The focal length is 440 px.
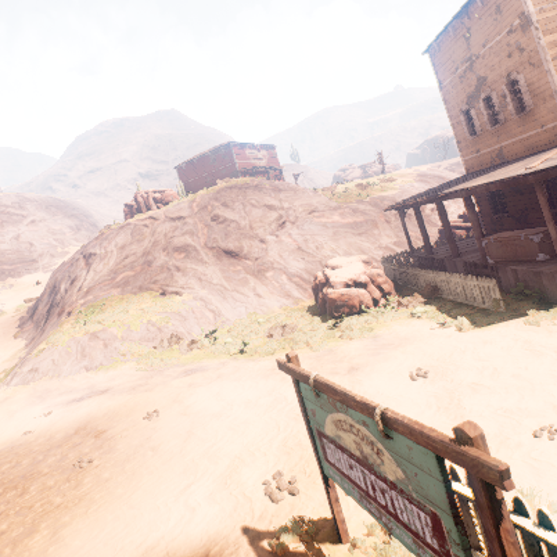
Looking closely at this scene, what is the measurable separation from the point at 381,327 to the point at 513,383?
6.00 meters

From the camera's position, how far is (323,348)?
48.3ft

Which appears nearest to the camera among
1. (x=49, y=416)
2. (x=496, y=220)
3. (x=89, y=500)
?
(x=89, y=500)

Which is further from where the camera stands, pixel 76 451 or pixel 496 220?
pixel 496 220

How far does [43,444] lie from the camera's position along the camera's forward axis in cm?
1231

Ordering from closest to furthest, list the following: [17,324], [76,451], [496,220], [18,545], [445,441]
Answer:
1. [445,441]
2. [18,545]
3. [76,451]
4. [496,220]
5. [17,324]

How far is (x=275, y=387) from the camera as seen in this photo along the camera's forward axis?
1231 cm

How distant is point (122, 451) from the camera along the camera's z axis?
1060cm

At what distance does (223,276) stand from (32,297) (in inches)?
980

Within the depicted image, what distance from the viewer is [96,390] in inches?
663

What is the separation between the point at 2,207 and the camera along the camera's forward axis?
54742mm

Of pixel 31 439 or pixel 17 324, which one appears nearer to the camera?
pixel 31 439

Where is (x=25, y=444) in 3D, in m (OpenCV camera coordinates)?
(-7.38, 4.75, 12.71)

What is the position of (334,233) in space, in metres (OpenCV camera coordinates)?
(3.37, -3.02, 28.76)

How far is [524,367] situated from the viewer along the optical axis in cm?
995

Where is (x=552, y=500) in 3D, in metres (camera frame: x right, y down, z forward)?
(3.06, 2.48, 5.99)

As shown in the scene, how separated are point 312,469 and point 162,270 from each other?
19.5 m

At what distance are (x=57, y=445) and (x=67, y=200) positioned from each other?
62.7 meters

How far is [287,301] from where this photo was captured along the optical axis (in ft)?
78.5

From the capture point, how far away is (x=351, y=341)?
1477cm

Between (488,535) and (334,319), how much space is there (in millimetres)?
14658

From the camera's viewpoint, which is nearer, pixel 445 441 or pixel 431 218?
pixel 445 441

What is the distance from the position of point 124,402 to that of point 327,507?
30.8ft
